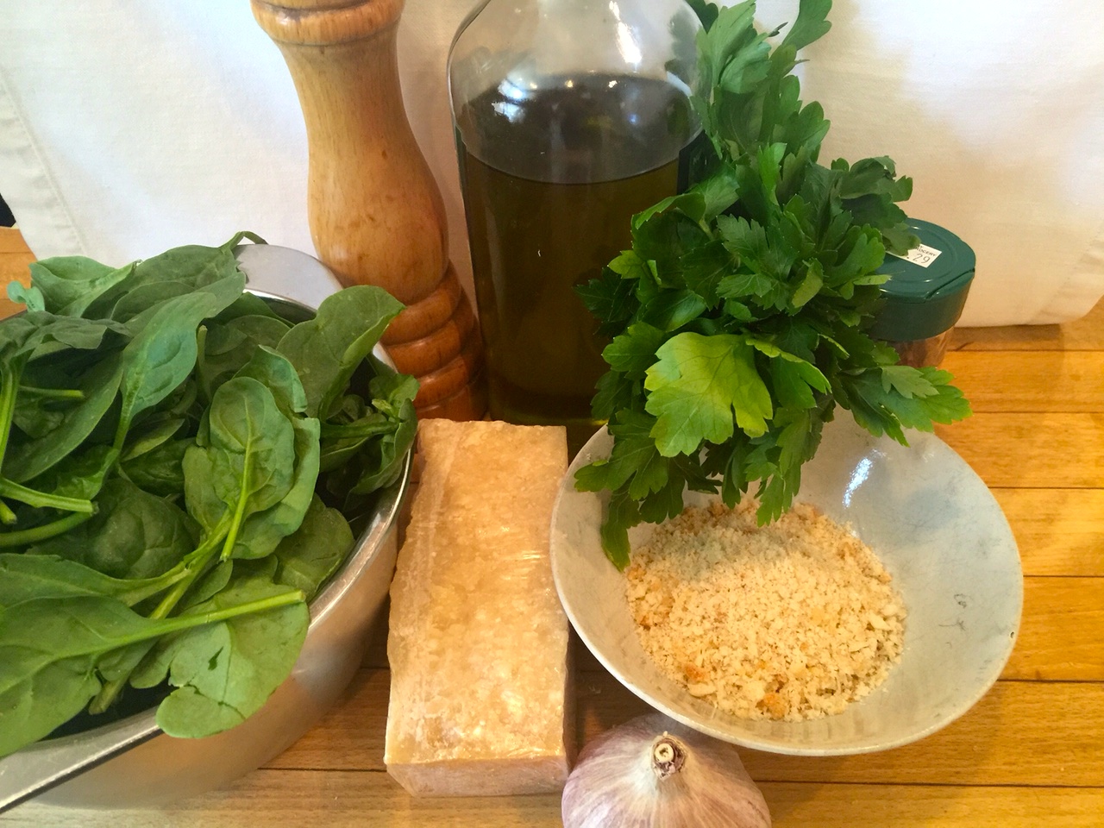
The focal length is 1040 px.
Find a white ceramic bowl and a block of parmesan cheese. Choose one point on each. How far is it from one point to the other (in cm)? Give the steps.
White ceramic bowl: at (910, 544), depth ≈ 38.8 cm
Block of parmesan cheese: at (479, 618), depth ≈ 35.3 cm
Gap in the image plane ≈ 16.0 cm
Depth gap = 38.8 - 35.3 = 3.5 cm
Straight-line distance = sqrt(gap in the image plane^2 + depth gap^2) = sqrt(16.0^2 + 3.5^2) = 16.4 cm
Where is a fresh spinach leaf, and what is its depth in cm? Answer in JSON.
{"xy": [228, 661], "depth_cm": 28.4}
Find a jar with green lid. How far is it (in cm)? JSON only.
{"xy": [925, 295], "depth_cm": 36.1}
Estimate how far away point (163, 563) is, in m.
0.297
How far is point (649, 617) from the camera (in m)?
0.367
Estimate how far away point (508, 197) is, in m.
0.392
